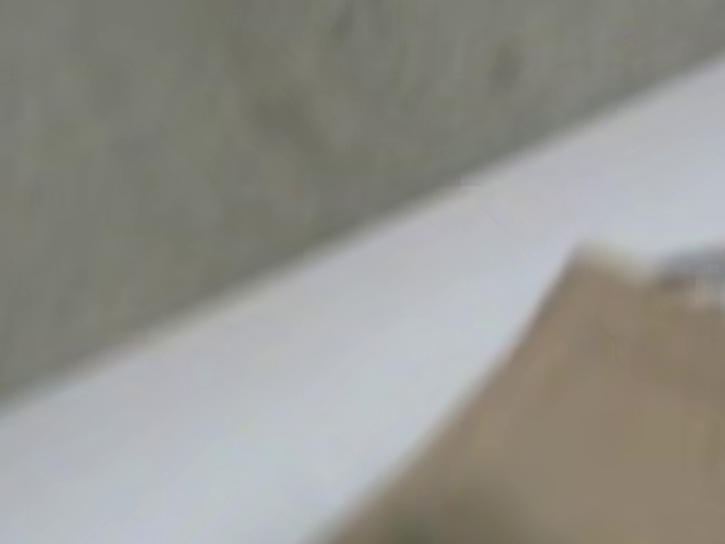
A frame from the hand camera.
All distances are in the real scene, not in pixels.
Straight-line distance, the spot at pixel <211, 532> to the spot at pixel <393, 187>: 0.362 meters.
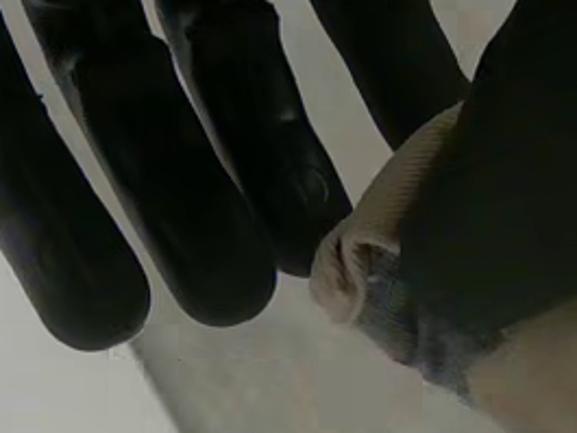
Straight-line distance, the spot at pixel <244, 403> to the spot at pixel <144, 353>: 0.087 meters.
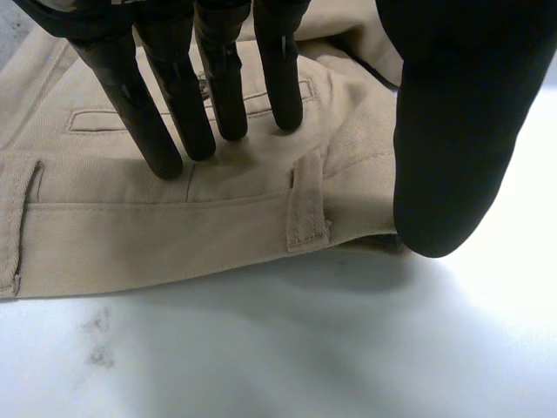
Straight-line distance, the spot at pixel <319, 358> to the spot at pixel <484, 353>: 0.101 meters.
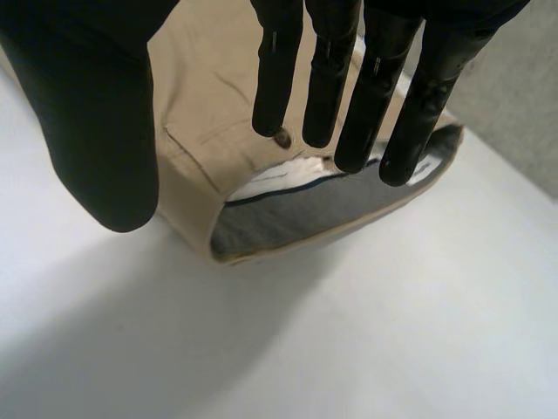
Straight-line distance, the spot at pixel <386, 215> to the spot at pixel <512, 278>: 0.147 meters.
